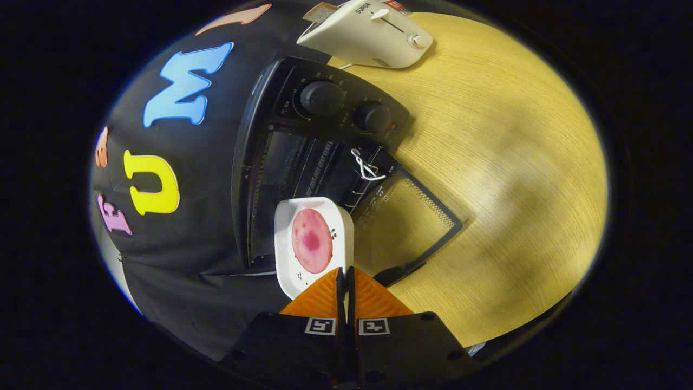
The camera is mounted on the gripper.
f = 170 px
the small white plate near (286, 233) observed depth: 23 centimeters.
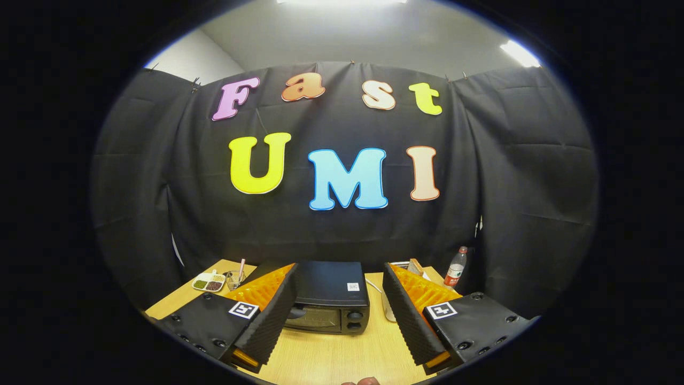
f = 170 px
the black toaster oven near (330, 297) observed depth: 33 centimeters.
